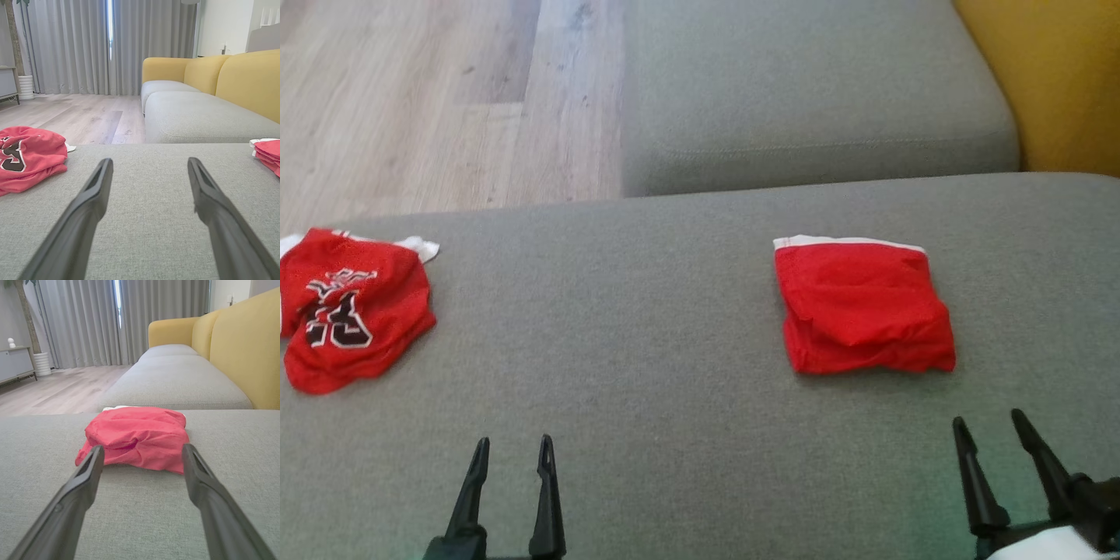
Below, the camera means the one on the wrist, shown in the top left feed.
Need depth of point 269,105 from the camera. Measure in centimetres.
That's 93.2 centimetres.
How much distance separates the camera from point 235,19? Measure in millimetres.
Roughly 1907 millimetres.
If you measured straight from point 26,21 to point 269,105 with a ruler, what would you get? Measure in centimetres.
Roughly 394.5 centimetres in a straight line.
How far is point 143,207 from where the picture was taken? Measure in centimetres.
Its depth is about 25.3 centimetres.
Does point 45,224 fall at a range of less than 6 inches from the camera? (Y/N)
N
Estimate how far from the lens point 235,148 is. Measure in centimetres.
I'd estimate 44.6 centimetres.
